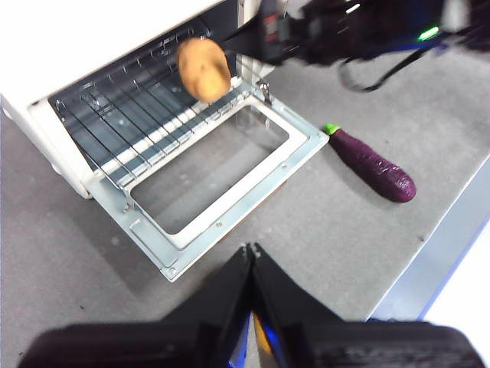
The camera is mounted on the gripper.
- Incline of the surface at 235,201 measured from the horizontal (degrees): 6°
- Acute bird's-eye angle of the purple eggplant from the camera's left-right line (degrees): 49°
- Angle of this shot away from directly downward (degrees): 30°
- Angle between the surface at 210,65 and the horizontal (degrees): 41°
